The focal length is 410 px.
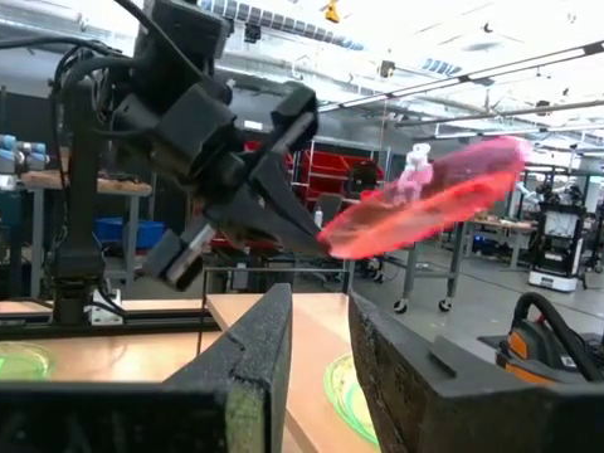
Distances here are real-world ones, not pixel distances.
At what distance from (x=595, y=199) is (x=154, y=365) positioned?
244.38 inches

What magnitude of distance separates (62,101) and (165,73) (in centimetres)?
32.7

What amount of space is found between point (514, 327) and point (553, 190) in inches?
162.52

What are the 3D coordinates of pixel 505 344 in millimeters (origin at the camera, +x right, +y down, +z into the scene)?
(955, 556, 1982)

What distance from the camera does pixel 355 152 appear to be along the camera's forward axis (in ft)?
17.640

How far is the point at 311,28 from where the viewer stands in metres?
4.123

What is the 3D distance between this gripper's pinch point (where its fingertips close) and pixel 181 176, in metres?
0.209

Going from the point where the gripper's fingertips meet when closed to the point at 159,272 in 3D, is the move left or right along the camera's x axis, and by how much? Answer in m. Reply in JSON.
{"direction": "left", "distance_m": 0.101}

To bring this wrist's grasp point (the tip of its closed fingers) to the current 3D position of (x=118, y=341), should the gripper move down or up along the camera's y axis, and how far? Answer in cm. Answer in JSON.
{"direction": "down", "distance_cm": 16.9}

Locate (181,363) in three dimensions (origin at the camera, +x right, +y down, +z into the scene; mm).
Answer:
(-181, 205, 602)

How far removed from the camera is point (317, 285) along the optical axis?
4.064m

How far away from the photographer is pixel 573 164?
547.7cm

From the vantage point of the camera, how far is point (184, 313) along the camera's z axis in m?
0.761

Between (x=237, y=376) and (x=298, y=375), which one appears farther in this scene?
(x=298, y=375)

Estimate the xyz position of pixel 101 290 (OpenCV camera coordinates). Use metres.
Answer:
(-0.355, 0.112, 0.697)

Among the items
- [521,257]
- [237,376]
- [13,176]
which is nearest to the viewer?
[237,376]

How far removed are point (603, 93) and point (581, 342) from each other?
14.587 feet

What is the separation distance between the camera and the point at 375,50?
4.666 meters

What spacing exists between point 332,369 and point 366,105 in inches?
216.69

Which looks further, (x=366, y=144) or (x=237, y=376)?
(x=366, y=144)

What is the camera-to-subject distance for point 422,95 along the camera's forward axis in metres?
5.378

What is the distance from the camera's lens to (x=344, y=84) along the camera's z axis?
17.298 ft

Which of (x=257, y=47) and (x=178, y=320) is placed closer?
(x=178, y=320)

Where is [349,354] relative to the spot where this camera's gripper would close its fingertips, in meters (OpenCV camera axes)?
(0.038, 0.093, 0.253)

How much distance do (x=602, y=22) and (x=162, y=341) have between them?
16.284 ft

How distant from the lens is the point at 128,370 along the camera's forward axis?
557 mm

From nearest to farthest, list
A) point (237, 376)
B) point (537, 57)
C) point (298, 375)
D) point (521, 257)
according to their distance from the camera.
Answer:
point (237, 376) → point (298, 375) → point (537, 57) → point (521, 257)
